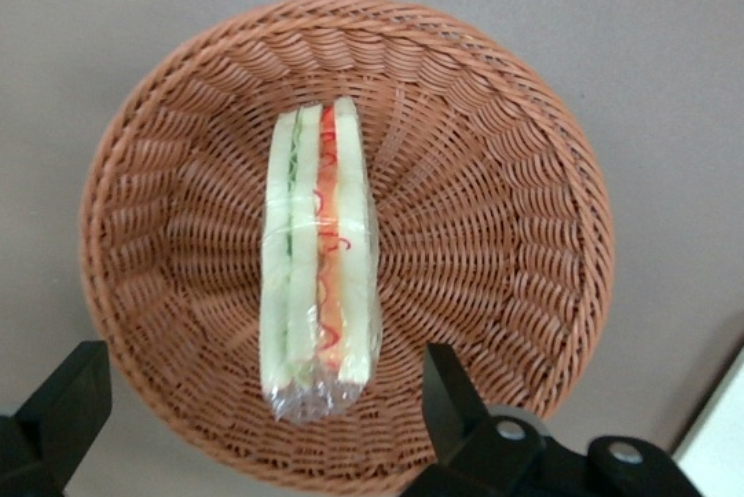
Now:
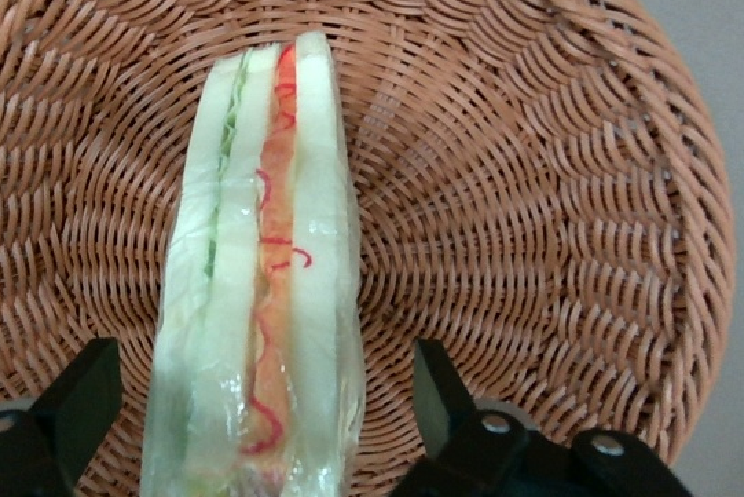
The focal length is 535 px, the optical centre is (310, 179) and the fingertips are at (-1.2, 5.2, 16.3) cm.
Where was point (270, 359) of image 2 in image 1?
[330, 300]
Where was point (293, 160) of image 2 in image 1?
[337, 184]
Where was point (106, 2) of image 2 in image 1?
[210, 80]
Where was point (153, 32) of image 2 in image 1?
[234, 94]
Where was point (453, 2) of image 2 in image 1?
[435, 77]
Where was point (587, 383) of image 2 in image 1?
[531, 326]
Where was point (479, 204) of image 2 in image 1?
[456, 207]
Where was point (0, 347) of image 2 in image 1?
[131, 309]
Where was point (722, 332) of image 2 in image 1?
[607, 288]
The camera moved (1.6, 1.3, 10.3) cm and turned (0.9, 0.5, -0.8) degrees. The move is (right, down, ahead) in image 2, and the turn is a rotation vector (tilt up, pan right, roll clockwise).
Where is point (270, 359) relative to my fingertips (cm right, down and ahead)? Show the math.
Same point in image 1: (330, 300)
Lens distortion: small
Without the rotation = (330, 300) rotated by (-0.9, -0.5, 0.8) degrees = (324, 309)
Shift in x = 324 − 270 = 54 px
Pixels from centre = 324 − 310 = 14 px
Depth = (focal length × move right − pixels from centre × move ahead) / shift = (535 × 1.6 − 14 × 10.3) / 54 = (856 − 144.2) / 54 = 711.8 / 54 = 13.2 cm
Right of the camera = (x − centre x) × depth / focal length = (270 − 310) × 13.2 / 535 = -1.0 cm
Down from the camera = (y − centre y) × depth / focal length = (359 − 179) × 13.2 / 535 = 4.4 cm
Offset = (right, down, depth) − fingertips = (-1.0, 4.4, 13.2) − (-1.2, 5.2, 16.3) = (0.2, -0.8, -3.1) cm
Is that point where the fingertips would close? maybe
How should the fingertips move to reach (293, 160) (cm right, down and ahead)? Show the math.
Same point in image 1: (337, 184)
Lens distortion: small
Without the rotation = (337, 184) rotated by (-0.9, -0.5, 0.8) degrees = (332, 193)
Shift in x = 332 − 293 = 39 px
Pixels from centre = 332 − 310 = 22 px
Depth = (focal length × move right − pixels from centre × move ahead) / shift = (535 × 1.6 − 22 × 10.3) / 39 = (856 − 226.6) / 39 = 629.4 / 39 = 16.1 cm
Right of the camera = (x − centre x) × depth / focal length = (293 − 310) × 16.1 / 535 = -0.5 cm
Down from the camera = (y − centre y) × depth / focal length = (160 − 179) × 16.1 / 535 = -0.6 cm
Offset = (right, down, depth) − fingertips = (-0.5, -0.6, 16.1) − (-1.2, 5.2, 16.3) = (0.7, -5.8, -0.2) cm
Is that point where the fingertips would close? no
